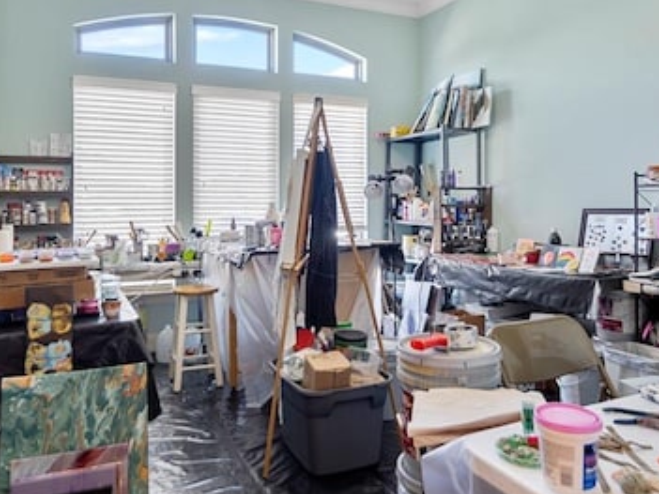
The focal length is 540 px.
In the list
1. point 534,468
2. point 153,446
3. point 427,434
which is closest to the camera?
point 534,468

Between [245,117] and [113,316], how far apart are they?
3046 mm

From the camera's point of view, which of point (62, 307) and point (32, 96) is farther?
point (32, 96)

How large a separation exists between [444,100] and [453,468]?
4.17 meters

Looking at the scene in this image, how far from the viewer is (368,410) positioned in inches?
105

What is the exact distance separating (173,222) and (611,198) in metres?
3.44

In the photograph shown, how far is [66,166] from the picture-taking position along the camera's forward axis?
4.32 m

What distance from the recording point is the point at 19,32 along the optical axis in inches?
159

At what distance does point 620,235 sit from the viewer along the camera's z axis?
3.57m

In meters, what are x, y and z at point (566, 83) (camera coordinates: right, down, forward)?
(1.76, -1.22, 3.92)

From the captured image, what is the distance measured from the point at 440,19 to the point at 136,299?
3885mm

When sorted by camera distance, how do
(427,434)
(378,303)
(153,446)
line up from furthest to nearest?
(378,303)
(153,446)
(427,434)

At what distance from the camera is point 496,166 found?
183 inches

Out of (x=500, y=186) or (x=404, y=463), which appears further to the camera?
(x=500, y=186)

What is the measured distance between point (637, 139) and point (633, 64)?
49 centimetres

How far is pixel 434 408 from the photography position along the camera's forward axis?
4.90ft

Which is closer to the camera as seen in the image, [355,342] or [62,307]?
[62,307]

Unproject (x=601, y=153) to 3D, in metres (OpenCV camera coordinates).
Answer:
(1.89, -0.66, 3.72)

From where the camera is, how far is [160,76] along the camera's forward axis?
4.56 m

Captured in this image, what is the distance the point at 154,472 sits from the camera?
2.67 meters

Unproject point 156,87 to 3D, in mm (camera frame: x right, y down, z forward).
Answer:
(-1499, -1392, 4530)

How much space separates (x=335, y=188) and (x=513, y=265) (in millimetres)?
1669

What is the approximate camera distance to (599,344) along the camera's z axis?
3270mm
